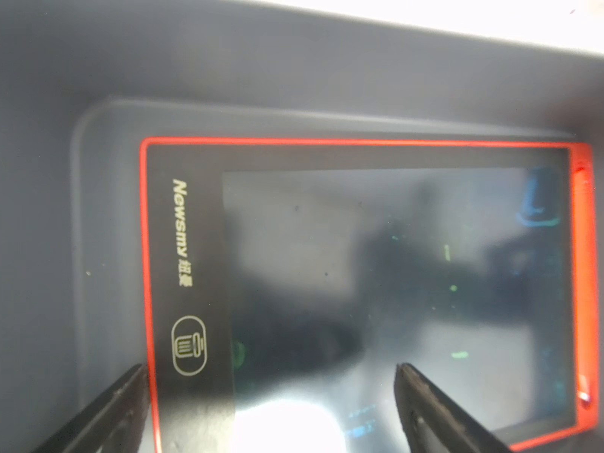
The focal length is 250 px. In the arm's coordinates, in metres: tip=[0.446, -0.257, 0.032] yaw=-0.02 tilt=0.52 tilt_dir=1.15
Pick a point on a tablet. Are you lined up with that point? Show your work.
Tablet: pixel (338, 258)
Going straight down, the gripper lands at: (262, 342)
Gap right in the picture ≈ 0.040 m
Gap up in the picture ≈ 0.037 m
Picture right, in the arm's axes = (cos(yaw), sin(yaw)) = (cos(-0.02), sin(-0.02)) = (1.000, -0.020)
Picture up, in the arm's axes = (-sin(yaw), cos(yaw)) = (0.020, 1.000)
Move = gap right * picture right + gap up * picture up = 0.040 * (1.000, -0.020) + 0.037 * (0.020, 1.000) = (0.041, 0.036) m
New position = tip + move = (0.446, -0.257) + (0.041, 0.036) = (0.487, -0.221) m
Distance to move = sqrt(0.041^2 + 0.036^2) = 0.055 m
Lined up (within 0.02 m)? 0.055 >= 0.02, so no
